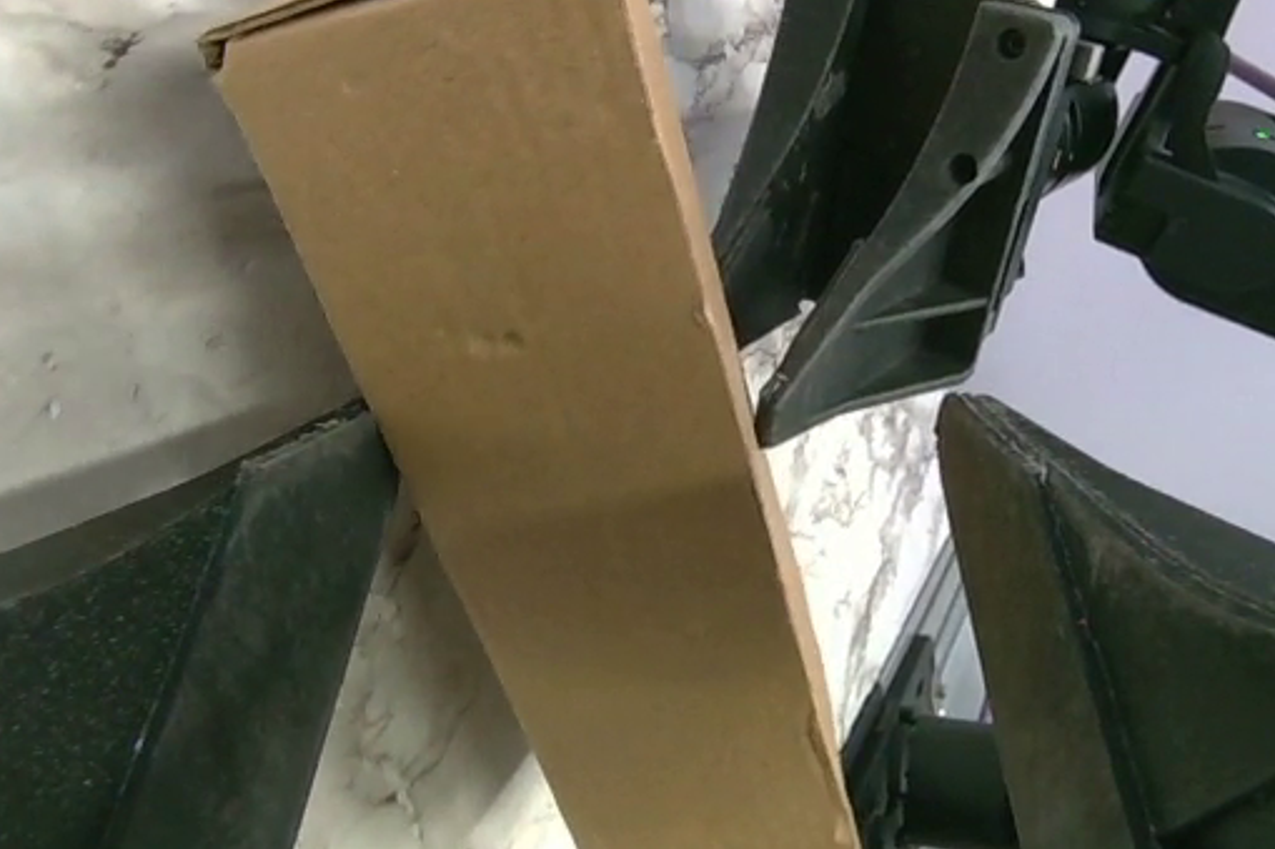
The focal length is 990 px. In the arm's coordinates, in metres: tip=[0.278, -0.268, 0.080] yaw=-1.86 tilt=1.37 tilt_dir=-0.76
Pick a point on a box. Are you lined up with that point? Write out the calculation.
Box: pixel (529, 359)
Spot straight below the gripper: (665, 418)
Error right in the image: about -0.023 m
Error up in the image: about 0.007 m
Image right, in the arm's axes = (cos(yaw), sin(yaw)) = (cos(-1.86), sin(-1.86)) = (-0.285, -0.958)
Image up, in the arm's axes = (-sin(yaw), cos(yaw)) = (0.958, -0.285)
Move = error right * image right + error up * image up = -0.023 * (-0.285, -0.958) + 0.007 * (0.958, -0.285) = (0.013, 0.020) m
New position = tip + move = (0.278, -0.268) + (0.013, 0.020) = (0.291, -0.248) m
Length of the move = sqrt(0.013^2 + 0.020^2) = 0.024 m
Lined up (within 0.02 m)? 0.024 >= 0.02, so no
